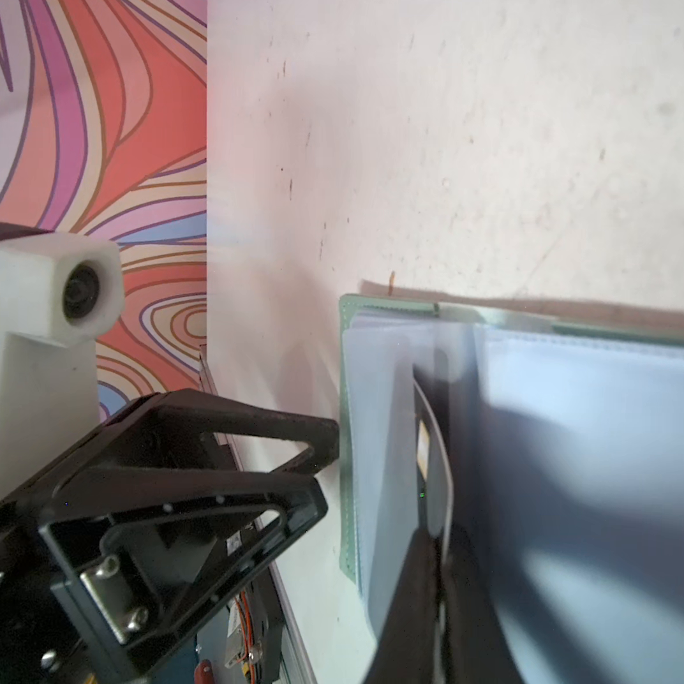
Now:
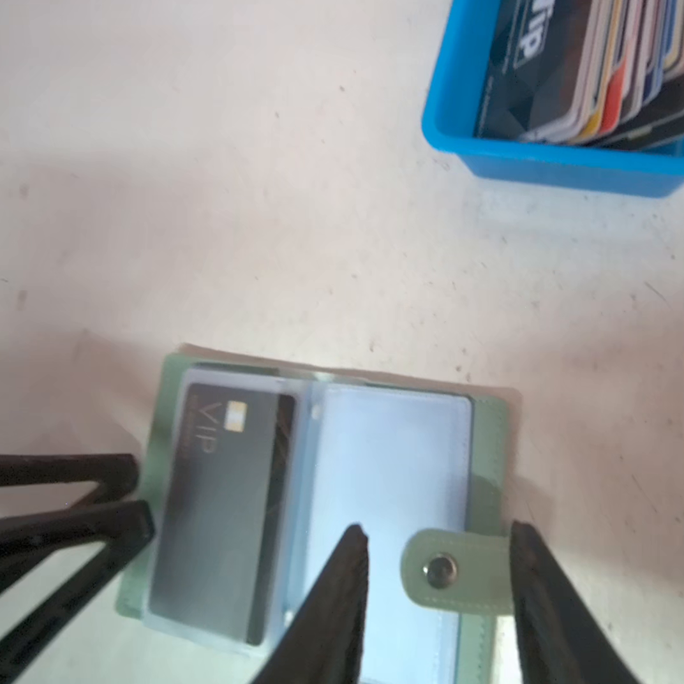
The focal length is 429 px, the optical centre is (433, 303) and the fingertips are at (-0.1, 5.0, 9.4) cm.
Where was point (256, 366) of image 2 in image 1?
[417, 307]
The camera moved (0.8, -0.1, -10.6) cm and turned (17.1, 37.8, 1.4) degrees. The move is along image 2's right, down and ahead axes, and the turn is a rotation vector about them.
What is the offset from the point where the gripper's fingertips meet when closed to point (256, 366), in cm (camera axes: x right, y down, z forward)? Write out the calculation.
In image 1: (417, 307)
Lens distortion: small
Without the rotation = (417, 307) rotated by (-17.1, -37.8, -1.4) degrees = (61, 473)
Parallax in x = 61 - 256 = -195 px
Pixels from centre = 61 - 433 = -372 px
Depth = (focal length * move right - pixels from centre * move ahead) / parallax = (429 * 0.8 - (-372) * (-10.6)) / (-195) = (343.2 - 3943.2) / (-195) = -3600 / (-195) = 18.5 cm
Right of the camera ~ -7.6 cm
Down from the camera ~ 2.5 cm
Offset = (right, down, depth) - fingertips = (-7.6, 2.5, 18.5) - (-0.1, 5.0, 9.4) = (-7.5, -2.5, 9.1) cm
If I closed now, would that point be between the fingertips? no
